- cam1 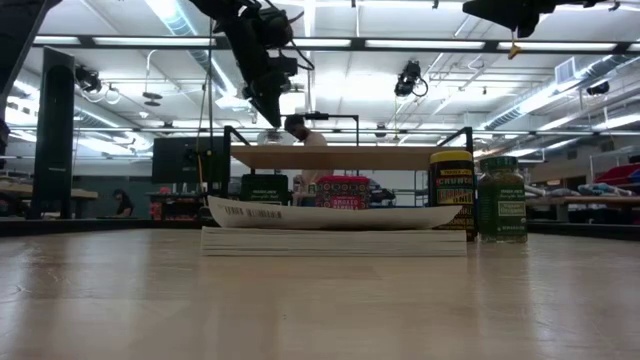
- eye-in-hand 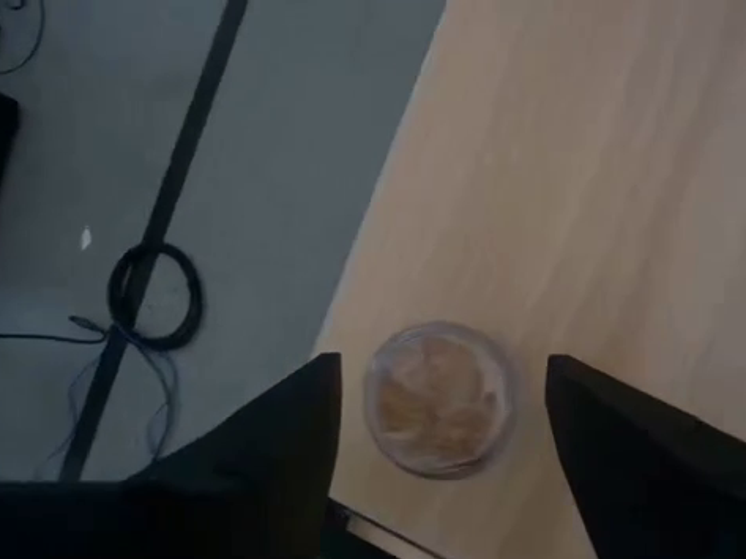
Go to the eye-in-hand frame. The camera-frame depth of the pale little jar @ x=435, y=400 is 17.3 centimeters.
